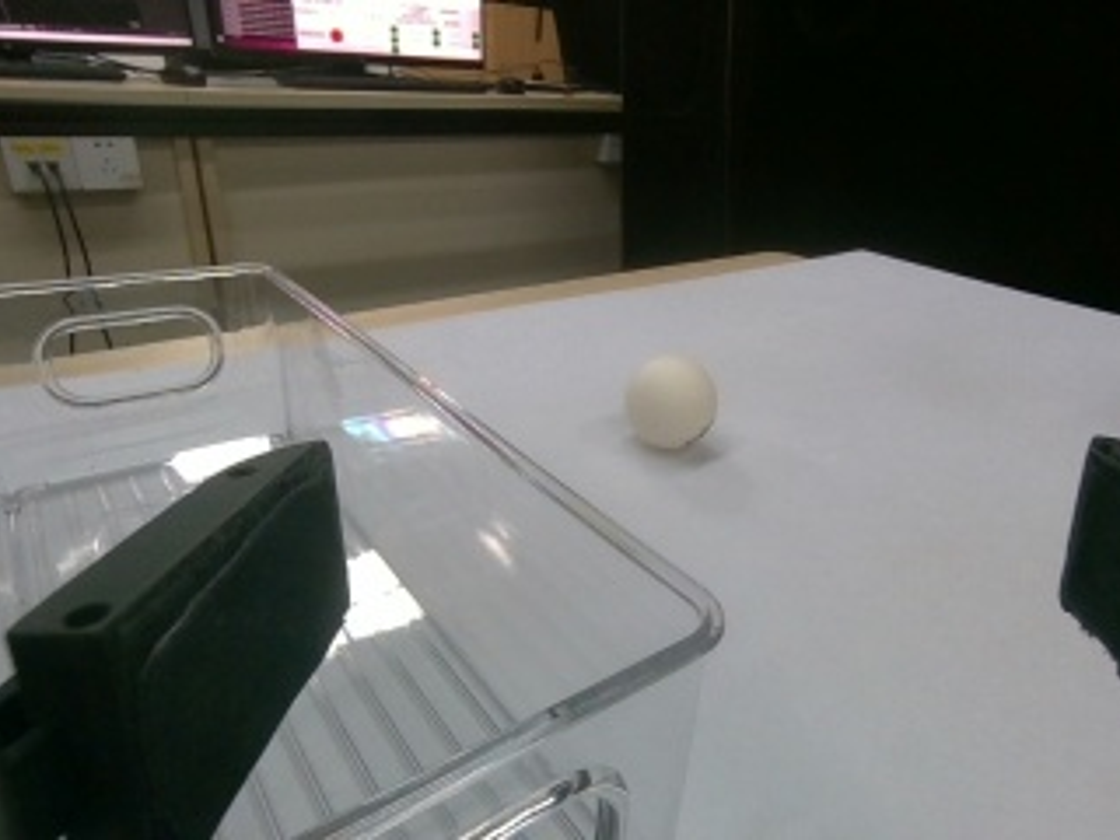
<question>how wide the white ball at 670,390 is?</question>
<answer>That'd be about 1.4 inches.</answer>
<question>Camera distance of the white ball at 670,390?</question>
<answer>Somewhere near 12.3 inches.</answer>
